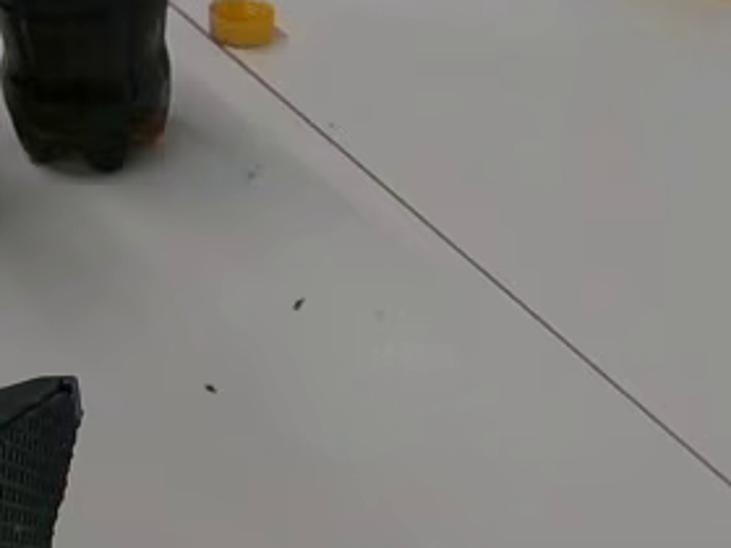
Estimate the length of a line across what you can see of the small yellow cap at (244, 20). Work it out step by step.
True size ≈ 2.9 cm
Opposite edges: (210, 20), (275, 20)
Size in the image = 275 - 210 = 65 px
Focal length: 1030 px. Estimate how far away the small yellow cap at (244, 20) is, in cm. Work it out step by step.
Depth = focal length · true size / size in the image = 1030 · 2.9 / 65 = 46.0 cm
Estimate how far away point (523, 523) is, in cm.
28.0
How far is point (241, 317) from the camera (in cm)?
33.3
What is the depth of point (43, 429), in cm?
9.5
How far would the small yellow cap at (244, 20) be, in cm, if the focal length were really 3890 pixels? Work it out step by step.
Depth = focal length · true size / size in the image = 3890 · 2.9 / 65 = 173.6 cm
